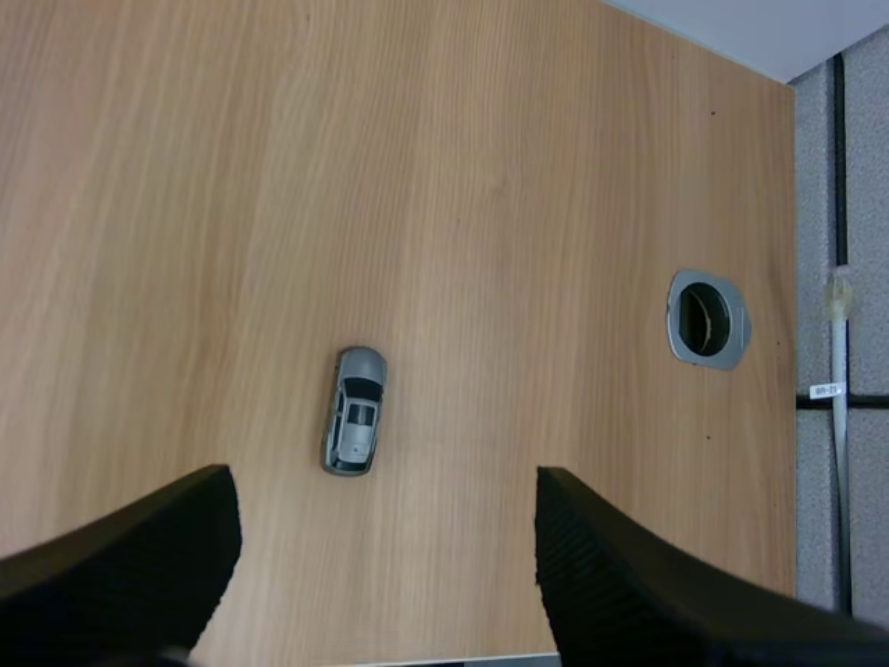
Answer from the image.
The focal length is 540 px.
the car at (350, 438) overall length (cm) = 6.7
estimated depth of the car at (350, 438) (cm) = 27.4
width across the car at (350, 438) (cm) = 2.6
